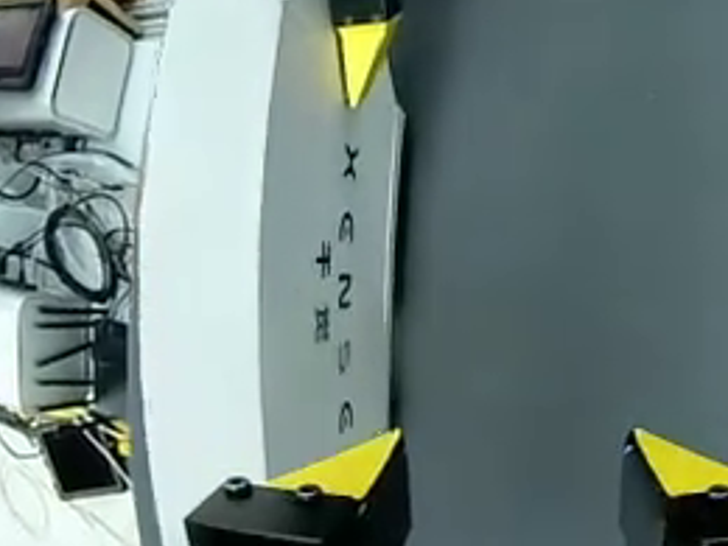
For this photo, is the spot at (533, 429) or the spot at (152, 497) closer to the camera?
The spot at (533, 429)

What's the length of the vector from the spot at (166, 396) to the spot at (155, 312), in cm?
2.6 cm

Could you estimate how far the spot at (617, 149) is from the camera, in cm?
31.2 cm

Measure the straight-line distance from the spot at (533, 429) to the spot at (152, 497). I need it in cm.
27.4 cm

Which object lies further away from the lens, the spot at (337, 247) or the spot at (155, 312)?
The spot at (337, 247)

